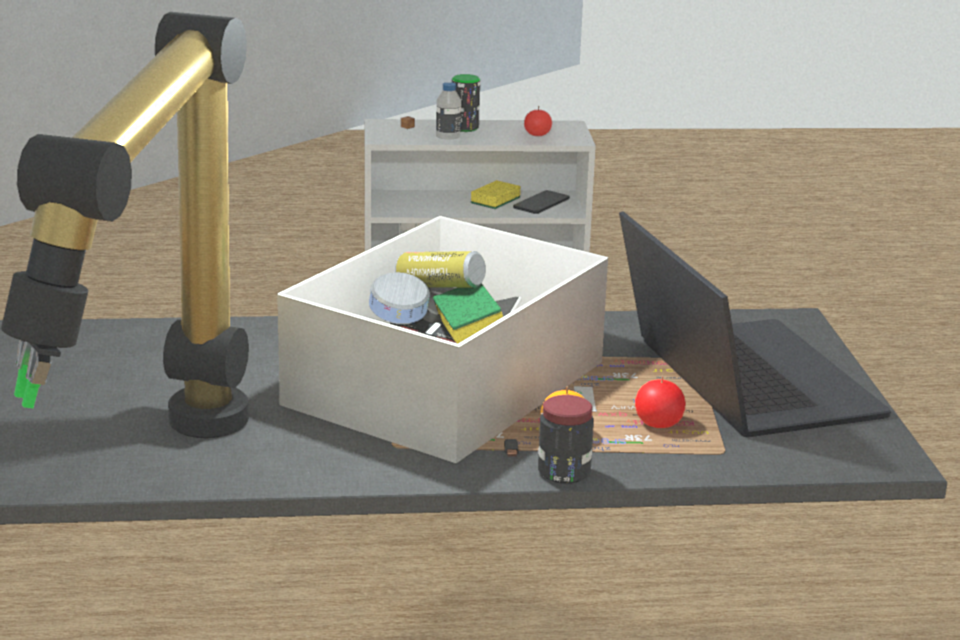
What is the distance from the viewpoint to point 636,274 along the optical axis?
8.382 ft

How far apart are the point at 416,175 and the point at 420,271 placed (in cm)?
157.6

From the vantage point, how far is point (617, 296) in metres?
5.31

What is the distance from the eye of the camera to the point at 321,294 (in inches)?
94.60

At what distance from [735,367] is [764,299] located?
10.139ft

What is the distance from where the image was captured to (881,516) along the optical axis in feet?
13.33

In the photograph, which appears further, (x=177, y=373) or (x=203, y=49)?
(x=177, y=373)

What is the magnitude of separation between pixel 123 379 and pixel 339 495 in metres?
0.47

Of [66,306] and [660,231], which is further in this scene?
[660,231]

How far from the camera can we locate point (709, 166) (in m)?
6.58

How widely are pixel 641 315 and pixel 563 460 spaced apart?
1.570 ft

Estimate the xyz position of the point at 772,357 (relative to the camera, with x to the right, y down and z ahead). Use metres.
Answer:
(0.445, 0.057, 2.563)

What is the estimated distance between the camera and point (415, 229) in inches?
101.39

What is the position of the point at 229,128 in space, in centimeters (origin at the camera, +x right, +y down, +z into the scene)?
(-95.3, -72.9, 641.0)

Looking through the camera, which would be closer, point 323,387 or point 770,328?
point 323,387

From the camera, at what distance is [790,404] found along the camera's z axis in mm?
2413

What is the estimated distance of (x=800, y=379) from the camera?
2493 millimetres
